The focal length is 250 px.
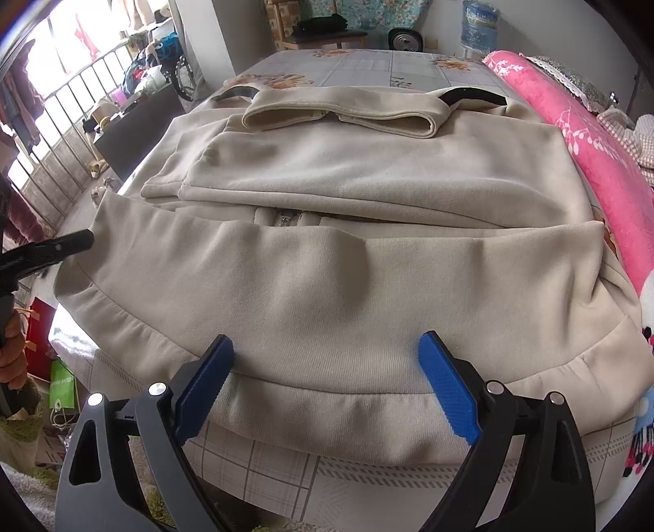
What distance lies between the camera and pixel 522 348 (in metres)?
0.098

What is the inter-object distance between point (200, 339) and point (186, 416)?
0.062 m

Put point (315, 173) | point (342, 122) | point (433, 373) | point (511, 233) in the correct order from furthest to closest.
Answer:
1. point (342, 122)
2. point (315, 173)
3. point (511, 233)
4. point (433, 373)

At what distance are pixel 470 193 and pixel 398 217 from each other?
4.9cm

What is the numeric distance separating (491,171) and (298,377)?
182 mm

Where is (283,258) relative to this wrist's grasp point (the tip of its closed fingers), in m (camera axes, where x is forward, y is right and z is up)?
(0.008, -0.023, 0.043)

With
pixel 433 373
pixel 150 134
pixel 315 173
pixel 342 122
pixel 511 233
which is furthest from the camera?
pixel 150 134

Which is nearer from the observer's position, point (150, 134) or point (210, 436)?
point (210, 436)

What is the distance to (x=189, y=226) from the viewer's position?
160 mm

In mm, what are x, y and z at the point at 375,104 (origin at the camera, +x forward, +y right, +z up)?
(197, 49, 157)

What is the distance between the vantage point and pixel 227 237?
0.148 metres

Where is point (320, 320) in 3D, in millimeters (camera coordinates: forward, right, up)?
(120, -2, -24)

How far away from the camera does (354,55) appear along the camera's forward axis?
0.393 m

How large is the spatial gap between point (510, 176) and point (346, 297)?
0.503 feet

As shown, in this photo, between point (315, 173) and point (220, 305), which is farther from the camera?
point (315, 173)

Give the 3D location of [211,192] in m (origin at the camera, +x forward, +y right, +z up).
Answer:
(0.166, -0.083, 0.057)

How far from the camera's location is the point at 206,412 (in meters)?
0.076

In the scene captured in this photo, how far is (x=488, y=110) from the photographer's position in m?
0.195

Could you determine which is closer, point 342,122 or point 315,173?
point 315,173

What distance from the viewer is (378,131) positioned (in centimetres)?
19.1

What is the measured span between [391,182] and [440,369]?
0.109 m

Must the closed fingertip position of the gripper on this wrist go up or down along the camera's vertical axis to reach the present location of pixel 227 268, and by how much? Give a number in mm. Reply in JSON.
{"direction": "up", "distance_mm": 38}

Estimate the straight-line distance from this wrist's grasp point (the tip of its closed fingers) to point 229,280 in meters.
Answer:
0.063

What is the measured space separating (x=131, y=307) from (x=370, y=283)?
0.160 meters

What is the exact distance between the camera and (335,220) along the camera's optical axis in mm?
149

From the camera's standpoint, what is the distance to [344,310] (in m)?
0.121

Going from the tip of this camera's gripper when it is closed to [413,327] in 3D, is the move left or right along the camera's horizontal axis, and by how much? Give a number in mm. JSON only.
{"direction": "right", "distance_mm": 42}
